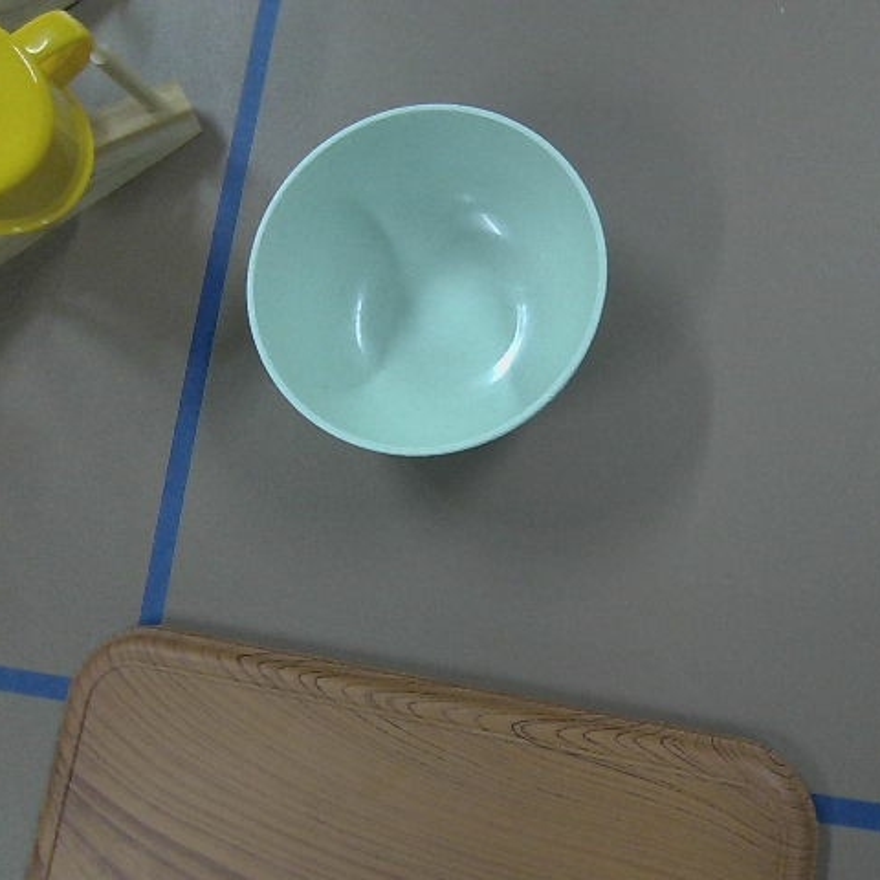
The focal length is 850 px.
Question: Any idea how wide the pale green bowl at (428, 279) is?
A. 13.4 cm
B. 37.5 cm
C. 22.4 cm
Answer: A. 13.4 cm

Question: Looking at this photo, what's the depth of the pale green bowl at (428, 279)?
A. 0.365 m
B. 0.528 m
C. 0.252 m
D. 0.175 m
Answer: A. 0.365 m

